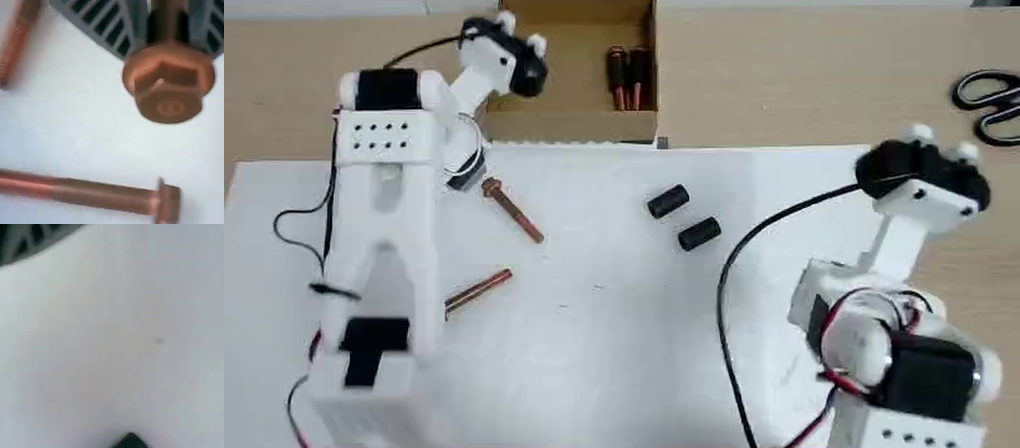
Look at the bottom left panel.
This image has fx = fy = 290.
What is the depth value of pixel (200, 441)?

9.7 inches.

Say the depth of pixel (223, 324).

10.2 inches.

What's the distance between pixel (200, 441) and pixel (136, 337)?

4.1 inches.

